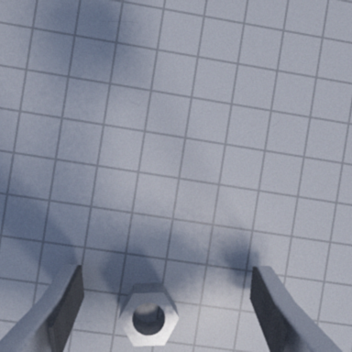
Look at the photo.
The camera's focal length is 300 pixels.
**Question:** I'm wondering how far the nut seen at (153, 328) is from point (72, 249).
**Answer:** 2.3 inches.

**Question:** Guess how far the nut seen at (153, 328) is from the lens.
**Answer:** 6.0 inches.

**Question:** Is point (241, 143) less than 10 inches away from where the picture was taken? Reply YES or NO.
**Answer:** YES.

